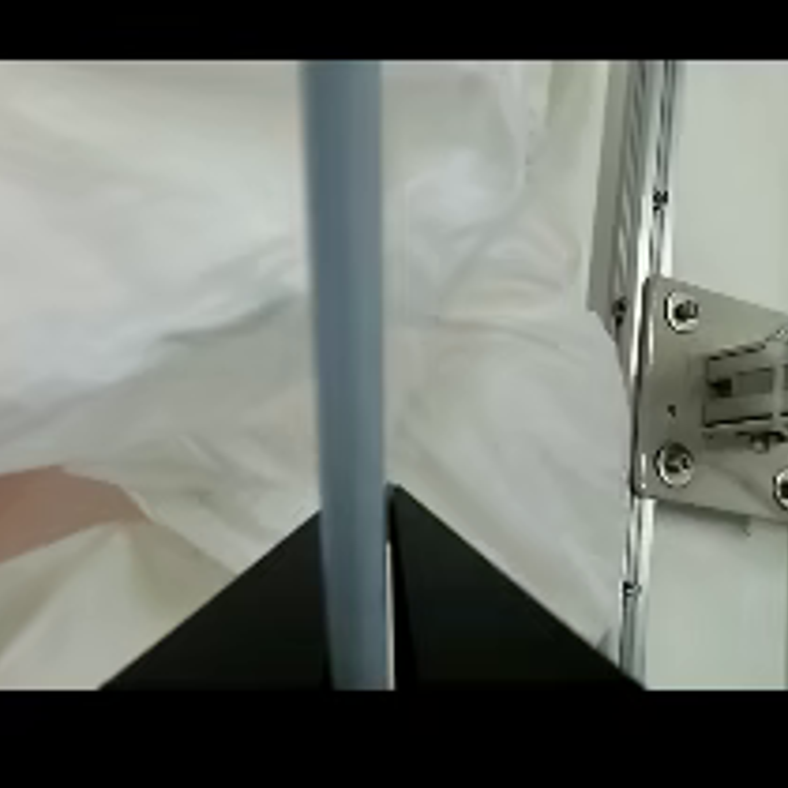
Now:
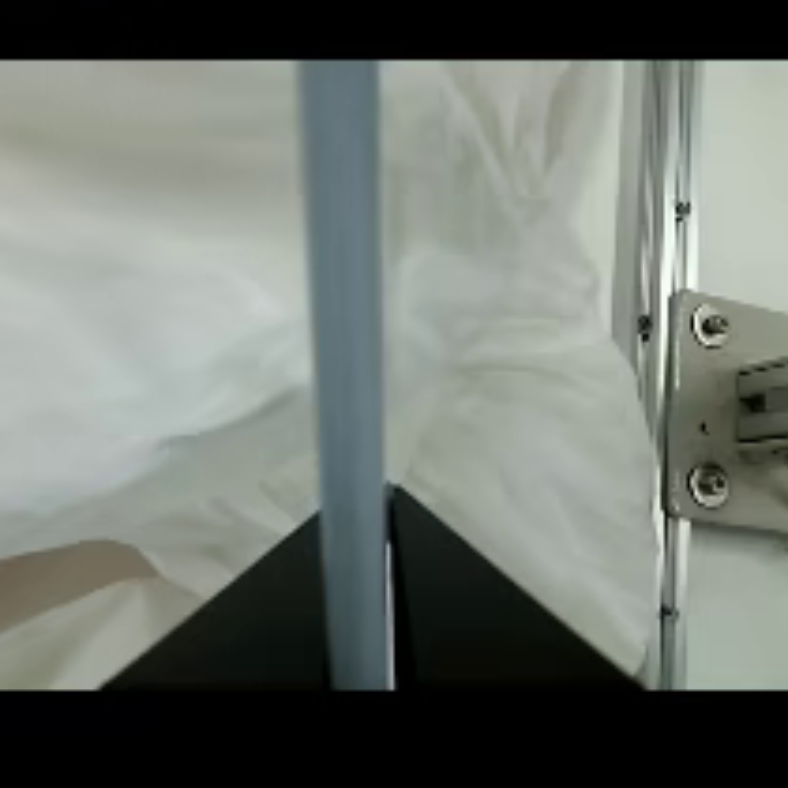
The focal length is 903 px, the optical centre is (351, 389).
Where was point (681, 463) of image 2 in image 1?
[648, 444]
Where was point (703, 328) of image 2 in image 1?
[676, 313]
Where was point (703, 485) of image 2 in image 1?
[669, 466]
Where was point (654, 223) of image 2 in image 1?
[633, 210]
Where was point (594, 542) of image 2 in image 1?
[570, 504]
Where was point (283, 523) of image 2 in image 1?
[271, 468]
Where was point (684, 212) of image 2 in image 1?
[662, 200]
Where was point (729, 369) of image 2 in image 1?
[699, 354]
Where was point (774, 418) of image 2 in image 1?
[740, 402]
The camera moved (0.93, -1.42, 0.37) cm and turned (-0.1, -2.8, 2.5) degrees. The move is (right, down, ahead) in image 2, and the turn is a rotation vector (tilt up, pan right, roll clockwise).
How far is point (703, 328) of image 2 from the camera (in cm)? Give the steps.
In image 1: (676, 313)
Lens distortion: small
Without the rotation = (676, 313) rotated by (0.1, 2.8, -2.5) degrees = (723, 295)
Shift in y = 295 - 328 = -33 px
Pixels from centre = 295 - 389 = -94 px
Depth = (focal length · move down - pixels from centre · move ahead) / shift = (903 · (-1.42) - (-94) · 0.37) / (-33) = (-1282.26 - (-34.78)) / (-33) = -1247.48 / (-33) = 37.8 cm
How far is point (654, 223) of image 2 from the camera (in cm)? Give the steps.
In image 1: (633, 210)
Lens distortion: small
Without the rotation = (633, 210) rotated by (0.1, 2.8, -2.5) degrees = (674, 192)
Shift in y = 192 - 223 = -31 px
Pixels from centre = 192 - 389 = -197 px
Depth = (focal length · move down - pixels from centre · move ahead) / shift = (903 · (-1.42) - (-197) · 0.37) / (-31) = (-1282.26 - (-72.89)) / (-31) = -1209.37 / (-31) = 39.0 cm
